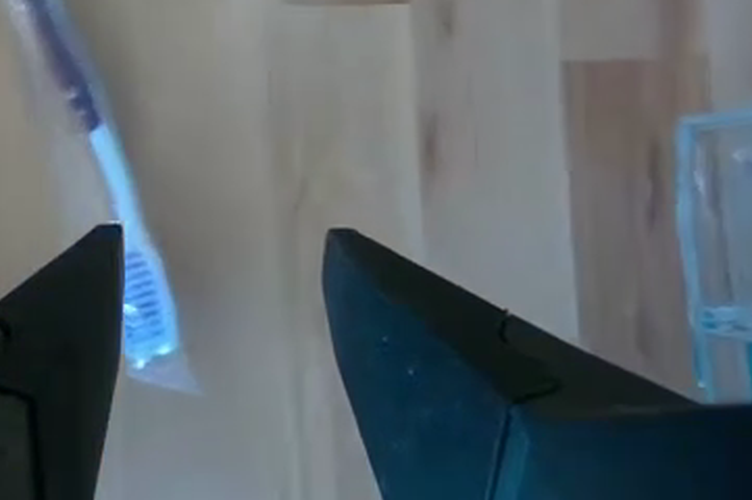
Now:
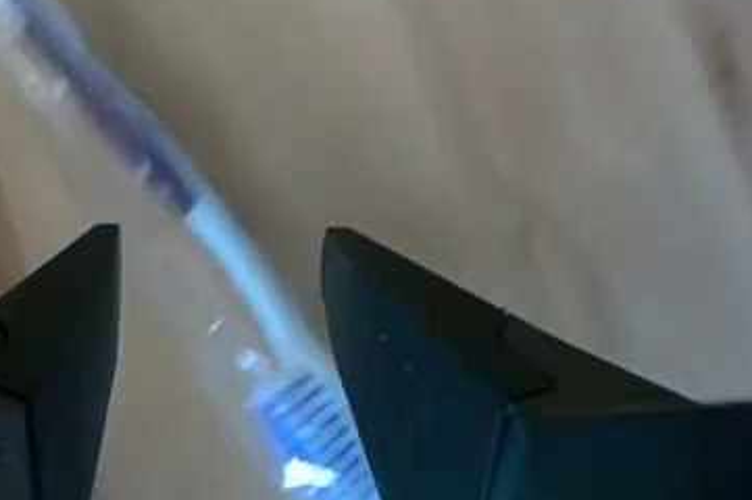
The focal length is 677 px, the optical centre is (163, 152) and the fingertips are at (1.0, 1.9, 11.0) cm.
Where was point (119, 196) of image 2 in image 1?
[50, 105]
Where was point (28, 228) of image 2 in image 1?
out of view
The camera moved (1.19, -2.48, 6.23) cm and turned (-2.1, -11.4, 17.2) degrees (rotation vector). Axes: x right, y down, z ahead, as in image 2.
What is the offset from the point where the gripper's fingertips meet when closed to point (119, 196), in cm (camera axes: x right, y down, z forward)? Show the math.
Same point in image 1: (50, 105)
Lens distortion: small
Corrected for the turn = (50, 105) rotated by (2.1, 11.4, -17.2) degrees = (171, 96)
Disparity in y = 96 - 196 = -100 px
Pixels from centre = 96 - 152 = -56 px
Depth = (focal length × move down - pixels from centre × move ahead) / disparity = (677 × (-2.48) - (-56) × 6.23) / (-100) = (-1678.96 - (-348.88)) / (-100) = -1330.08 / (-100) = 13.3 cm
Right of the camera = (x - centre x) × depth / focal length = (119 - 163) × 13.3 / 677 = -0.9 cm
Down from the camera = (y - centre y) × depth / focal length = (196 - 152) × 13.3 / 677 = 0.9 cm
Offset = (right, down, depth) - fingertips = (-0.9, 0.9, 13.3) - (1.0, 1.9, 11.0) = (-1.9, -1.0, 2.3) cm
Is that point where the fingertips would close? no
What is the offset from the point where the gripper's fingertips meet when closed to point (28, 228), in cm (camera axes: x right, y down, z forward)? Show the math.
Same point in image 1: out of view, so can't triangulate
Depth ≈ 14.3 cm
Right of the camera = (x - centre x) × depth / focal length = (28 - 163) × 14.3 / 677 = -2.9 cm
Down from the camera = (y - centre y) × depth / focal length = (228 - 152) × 14.3 / 677 = 1.6 cm
Offset = (right, down, depth) - fingertips = (-2.9, 1.6, 14.3) - (1.0, 1.9, 11.0) = (-3.9, -0.3, 3.3) cm
Is that point where the fingertips would close? no
